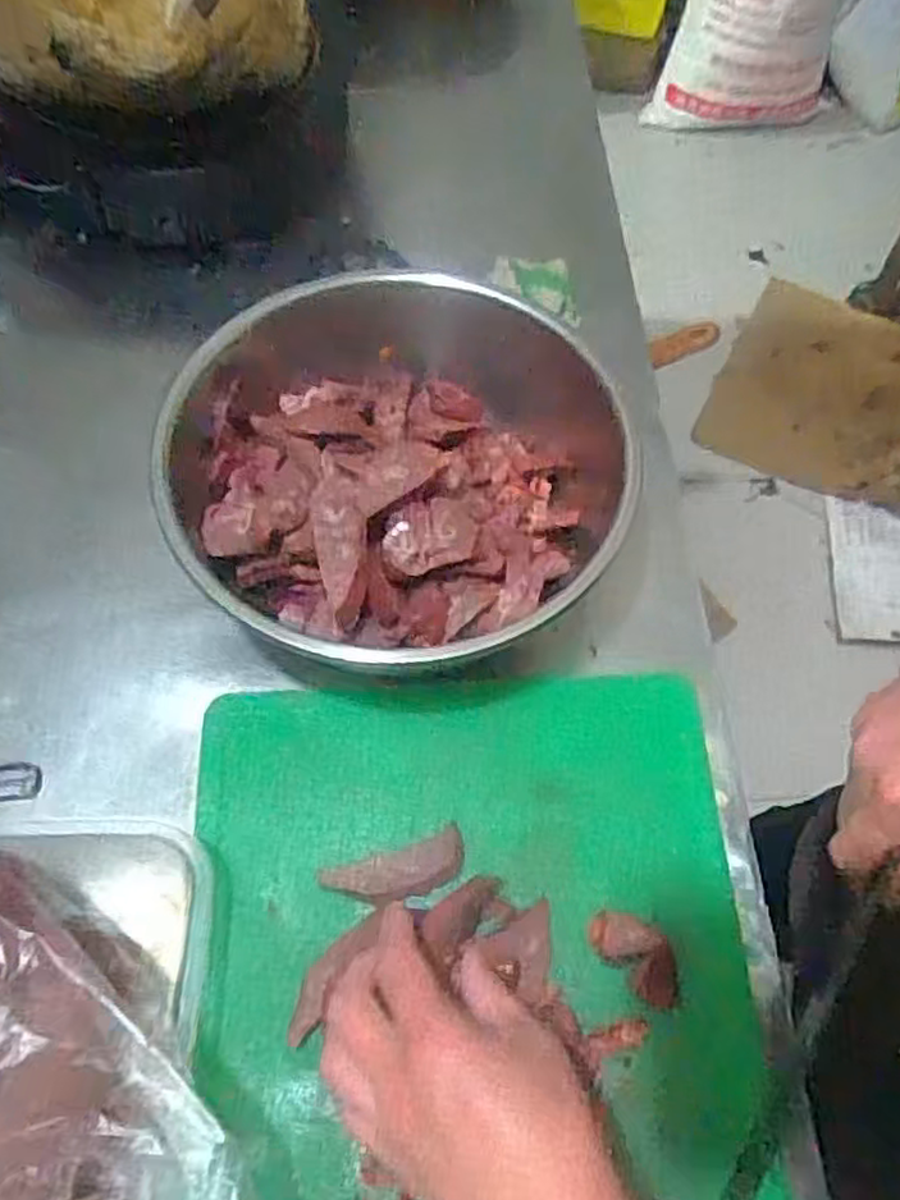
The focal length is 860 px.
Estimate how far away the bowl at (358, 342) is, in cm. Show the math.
Endpoints: (151, 474), (639, 474)
Actual size ≈ 33.6 cm
Apparent size = 639 − 151 = 488 px
Distance = focal length × actual size / apparent size = 860 × 33.6 / 488 = 59.2 cm
